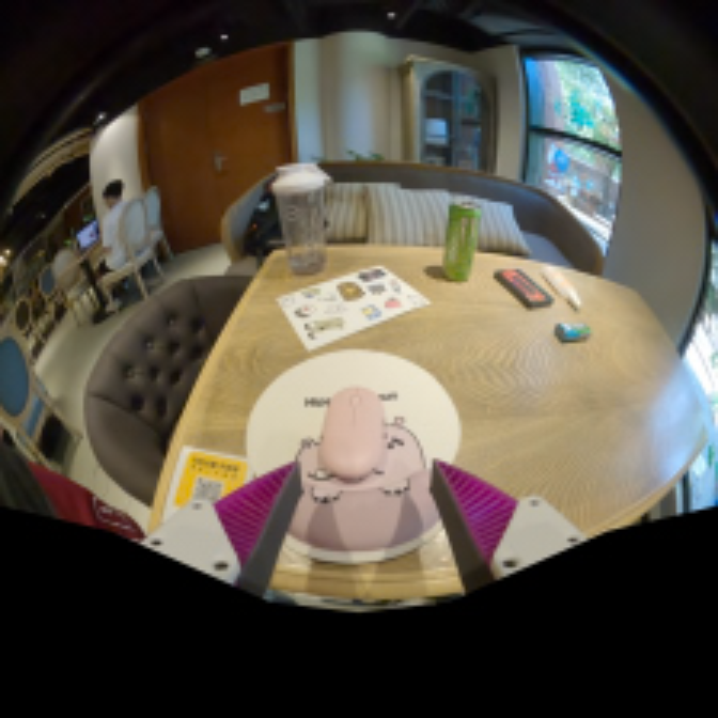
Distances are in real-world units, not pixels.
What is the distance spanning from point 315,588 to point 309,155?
302.1 cm

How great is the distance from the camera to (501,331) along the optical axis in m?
0.393

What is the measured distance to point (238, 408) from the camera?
0.311 m

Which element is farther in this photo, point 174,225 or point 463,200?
point 174,225

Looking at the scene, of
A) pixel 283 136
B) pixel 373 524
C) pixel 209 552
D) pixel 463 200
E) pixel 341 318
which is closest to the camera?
pixel 209 552

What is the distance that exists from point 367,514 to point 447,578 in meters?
0.097

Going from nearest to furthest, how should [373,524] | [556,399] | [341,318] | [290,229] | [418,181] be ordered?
[373,524] → [556,399] → [341,318] → [290,229] → [418,181]

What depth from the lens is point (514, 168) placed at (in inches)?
66.20

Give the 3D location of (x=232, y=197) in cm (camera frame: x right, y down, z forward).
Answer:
(-137.0, -173.8, 242.3)

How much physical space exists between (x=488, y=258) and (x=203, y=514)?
2.225 feet

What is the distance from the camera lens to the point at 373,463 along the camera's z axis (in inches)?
9.75

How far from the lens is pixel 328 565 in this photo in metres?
0.190

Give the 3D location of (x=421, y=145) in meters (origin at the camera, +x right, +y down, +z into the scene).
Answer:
(0.538, -1.845, 1.862)

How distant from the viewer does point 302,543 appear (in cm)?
19.9

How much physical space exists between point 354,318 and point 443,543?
0.324 meters

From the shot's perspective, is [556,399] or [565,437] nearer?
[565,437]

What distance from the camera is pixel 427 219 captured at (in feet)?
3.638

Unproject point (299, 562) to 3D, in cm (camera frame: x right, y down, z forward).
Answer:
(-5.2, 17.7, 19.1)

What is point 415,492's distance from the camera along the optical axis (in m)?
0.229

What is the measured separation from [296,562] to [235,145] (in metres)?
3.253

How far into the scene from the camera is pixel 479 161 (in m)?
2.050

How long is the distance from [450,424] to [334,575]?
19.3 cm

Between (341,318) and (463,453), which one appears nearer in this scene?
(463,453)
